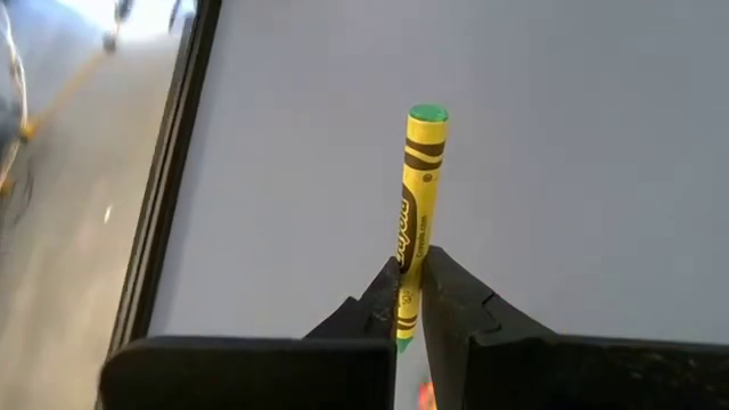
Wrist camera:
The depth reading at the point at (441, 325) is 0.07 m.
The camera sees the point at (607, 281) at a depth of 0.23 m.
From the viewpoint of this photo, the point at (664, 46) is 0.25 m away.
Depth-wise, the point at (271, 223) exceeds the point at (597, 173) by 0.10 m.
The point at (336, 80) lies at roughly 0.36 m from the camera.
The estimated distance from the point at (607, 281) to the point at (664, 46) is 0.17 m.
